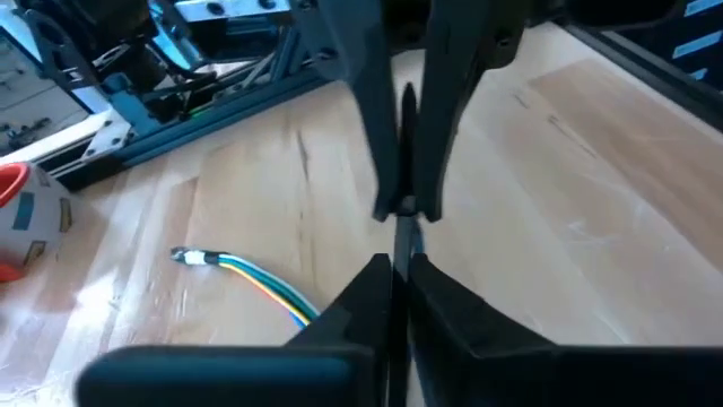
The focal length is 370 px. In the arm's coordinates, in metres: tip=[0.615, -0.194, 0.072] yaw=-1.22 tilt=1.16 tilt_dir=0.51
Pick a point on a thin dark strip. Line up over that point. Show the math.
Thin dark strip: at (403, 231)
Going straight down, the gripper lands at: (397, 270)
Error right in the image ≈ 0.006 m
Error up in the image ≈ 0.001 m
Image right, in the arm's axes = (cos(yaw), sin(yaw)) = (cos(-1.22), sin(-1.22)) = (0.344, -0.939)
Image up, in the arm's axes = (-sin(yaw), cos(yaw)) = (0.939, 0.344)
Move = error right * image right + error up * image up = 0.006 * (0.344, -0.939) + 0.001 * (0.939, 0.344) = (0.003, -0.005) m
Target = tip + move = (0.615, -0.194) + (0.003, -0.005) = (0.618, -0.199) m
Length of the move = sqrt(0.003^2 + (-0.005)^2) = 0.006 m
Already lined up (within 0.02 m)? 0.006 < 0.02, so yes
